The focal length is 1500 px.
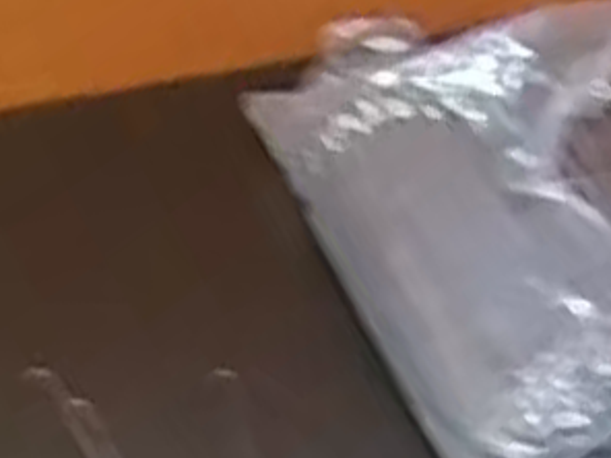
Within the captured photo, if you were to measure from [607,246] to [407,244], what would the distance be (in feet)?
0.229

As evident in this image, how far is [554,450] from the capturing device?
425 millimetres

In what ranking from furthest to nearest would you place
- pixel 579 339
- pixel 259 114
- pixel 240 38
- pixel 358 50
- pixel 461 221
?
1. pixel 240 38
2. pixel 358 50
3. pixel 259 114
4. pixel 461 221
5. pixel 579 339

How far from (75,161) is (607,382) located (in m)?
0.273

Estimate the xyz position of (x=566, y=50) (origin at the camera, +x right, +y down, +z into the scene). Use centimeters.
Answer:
(9.7, -6.6, 55.5)

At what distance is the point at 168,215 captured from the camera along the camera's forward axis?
2.008ft

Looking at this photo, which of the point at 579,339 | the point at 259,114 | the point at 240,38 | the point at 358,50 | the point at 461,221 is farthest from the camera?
the point at 240,38

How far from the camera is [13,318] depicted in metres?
0.615

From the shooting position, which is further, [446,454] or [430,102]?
[430,102]

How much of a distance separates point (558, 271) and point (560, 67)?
0.383 ft

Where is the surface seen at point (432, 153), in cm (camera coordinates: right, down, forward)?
(4.4, -2.6, 52.2)

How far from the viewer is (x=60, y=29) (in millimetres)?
1200

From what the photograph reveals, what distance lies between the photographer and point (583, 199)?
489mm

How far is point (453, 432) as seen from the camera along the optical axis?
45.4cm

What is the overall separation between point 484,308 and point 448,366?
2.1cm

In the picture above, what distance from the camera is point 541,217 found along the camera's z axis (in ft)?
1.594

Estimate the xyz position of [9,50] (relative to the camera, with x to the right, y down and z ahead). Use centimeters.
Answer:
(-23.7, -14.3, 121.9)

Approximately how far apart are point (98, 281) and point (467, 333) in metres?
0.199

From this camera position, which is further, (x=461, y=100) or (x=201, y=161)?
(x=201, y=161)

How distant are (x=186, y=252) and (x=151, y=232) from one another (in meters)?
0.018

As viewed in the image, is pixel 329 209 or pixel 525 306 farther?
pixel 329 209

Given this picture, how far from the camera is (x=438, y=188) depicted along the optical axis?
0.510 metres

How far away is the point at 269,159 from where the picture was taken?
0.597m
